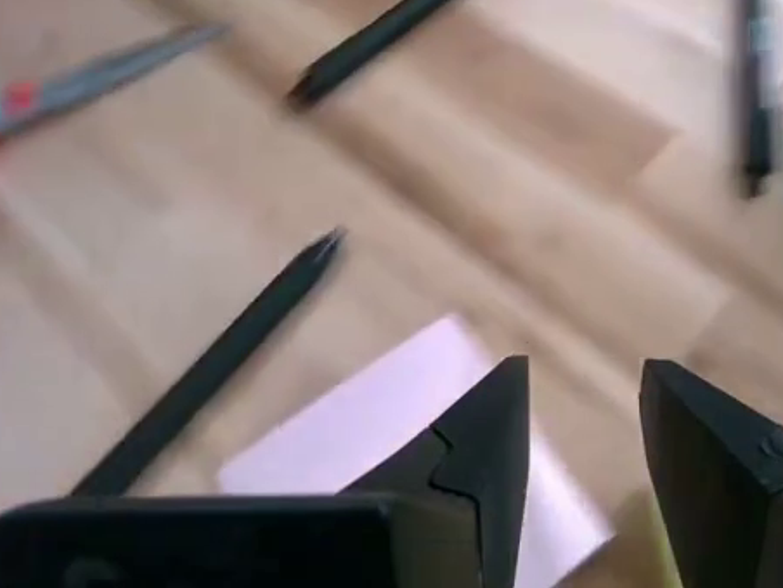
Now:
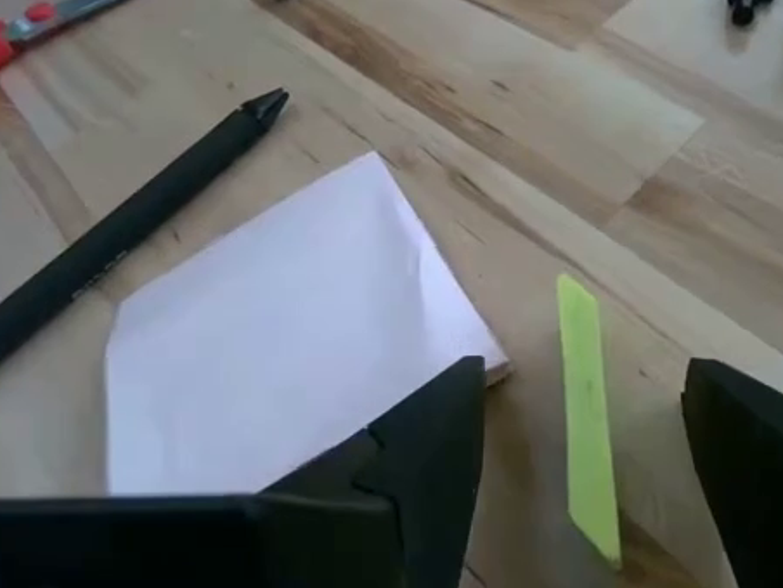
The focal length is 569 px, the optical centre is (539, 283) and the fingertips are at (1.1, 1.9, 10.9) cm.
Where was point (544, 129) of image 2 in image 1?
[596, 290]
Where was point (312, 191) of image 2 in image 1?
[395, 358]
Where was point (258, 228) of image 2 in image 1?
[345, 397]
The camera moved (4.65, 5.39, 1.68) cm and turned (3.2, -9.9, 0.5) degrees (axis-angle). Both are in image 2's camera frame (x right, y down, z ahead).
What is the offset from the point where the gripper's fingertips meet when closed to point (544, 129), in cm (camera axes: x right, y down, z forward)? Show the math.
Same point in image 1: (596, 290)
Lens distortion: small
Corrected for the turn = (596, 290) rotated by (-3.2, 9.9, -0.5) degrees = (699, 322)
Disparity in y = 322 − 129 = 193 px
Pixels from centre = 322 − 283 = 39 px
Depth = (focal length × move down − pixels from centre × move ahead) / disparity = (569 × 5.39 − 39 × 1.68) / 193 = (3066.91 − 65.52) / 193 = 3001.39 / 193 = 15.6 cm
Right of the camera = (x − centre x) × depth / focal length = (544 − 539) × 15.6 / 569 = 0.1 cm
Down from the camera = (y − centre y) × depth / focal length = (129 − 283) × 15.6 / 569 = -4.2 cm
Offset = (right, down, depth) − fingertips = (0.1, -4.2, 15.6) − (1.1, 1.9, 10.9) = (-1.0, -6.1, 4.7) cm
Between the fingers? no
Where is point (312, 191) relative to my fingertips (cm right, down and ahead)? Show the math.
Same point in image 1: (395, 358)
Lens distortion: small
Corrected for the turn = (395, 358) rotated by (-3.2, 9.9, -0.5) degrees = (496, 389)
Disparity in y = 389 − 191 = 198 px
Pixels from centre = 389 − 283 = 106 px
Depth = (focal length × move down − pixels from centre × move ahead) / disparity = (569 × 5.39 − 106 × 1.68) / 198 = (3066.91 − 178.08) / 198 = 2888.83 / 198 = 14.6 cm
Right of the camera = (x − centre x) × depth / focal length = (312 − 539) × 14.6 / 569 = -5.8 cm
Down from the camera = (y − centre y) × depth / focal length = (191 − 283) × 14.6 / 569 = -2.4 cm
Offset = (right, down, depth) − fingertips = (-5.8, -2.4, 14.6) − (1.1, 1.9, 10.9) = (-6.9, -4.3, 3.7) cm
Between the fingers? no
